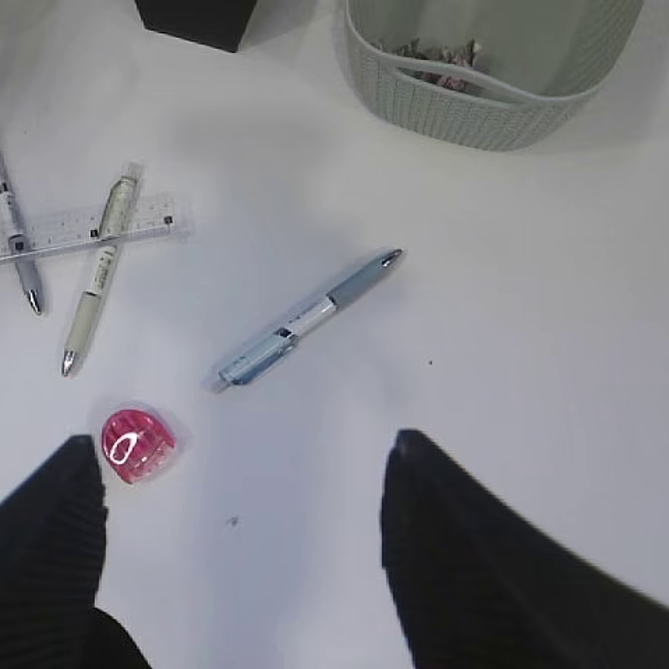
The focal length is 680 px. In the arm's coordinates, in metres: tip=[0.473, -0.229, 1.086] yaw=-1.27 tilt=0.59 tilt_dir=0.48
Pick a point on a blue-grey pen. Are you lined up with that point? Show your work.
Blue-grey pen: pixel (280, 342)
Spot straight below the gripper: (288, 422)
Gap right in the picture ≈ -0.004 m
Gap up in the picture ≈ 0.049 m
Picture right, in the arm's axes = (cos(yaw), sin(yaw)) = (cos(-1.27), sin(-1.27)) = (0.296, -0.955)
Picture up, in the arm's axes = (-sin(yaw), cos(yaw)) = (0.955, 0.296)
Move = gap right · picture right + gap up · picture up = -0.004 · (0.296, -0.955) + 0.049 · (0.955, 0.296) = (0.046, 0.018) m
New position = tip + move = (0.473, -0.229) + (0.046, 0.018) = (0.519, -0.211) m
Length of the move = √(0.046² + 0.018²) = 0.049 m
Lined up (within 0.02 m)? 0.049 ≥ 0.02, so no
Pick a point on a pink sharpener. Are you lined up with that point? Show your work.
Pink sharpener: pixel (135, 439)
Spot straight below the gripper: (288, 422)
Gap right in the picture ≈ -0.090 m
Gap up in the picture ≈ -0.009 m
Picture right, in the arm's axes = (cos(yaw), sin(yaw)) = (cos(-1.27), sin(-1.27)) = (0.296, -0.955)
Picture up, in the arm's axes = (-sin(yaw), cos(yaw)) = (0.955, 0.296)
Move = gap right · picture right + gap up · picture up = -0.090 · (0.296, -0.955) + (-0.009) · (0.955, 0.296) = (-0.035, 0.083) m
New position = tip + move = (0.473, -0.229) + (-0.035, 0.083) = (0.438, -0.146) m
Length of the move = √((-0.035)² + 0.083²) = 0.090 m
Lined up (within 0.02 m)? 0.090 ≥ 0.02, so no
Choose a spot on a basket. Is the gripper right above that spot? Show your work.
Basket: pixel (551, 49)
Spot straight below the gripper: (288, 422)
Gap right in the picture ≈ 0.177 m
Gap up in the picture ≈ 0.243 m
Picture right, in the arm's axes = (cos(yaw), sin(yaw)) = (cos(-1.27), sin(-1.27)) = (0.296, -0.955)
Picture up, in the arm's axes = (-sin(yaw), cos(yaw)) = (0.955, 0.296)
Move = gap right · picture right + gap up · picture up = 0.177 · (0.296, -0.955) + 0.243 · (0.955, 0.296) = (0.284, -0.097) m
New position = tip + move = (0.473, -0.229) + (0.284, -0.097) = (0.757, -0.326) m
Length of the move = √(0.284² + (-0.097)²) = 0.300 m
Lined up (within 0.02 m)? 0.300 ≥ 0.02, so no
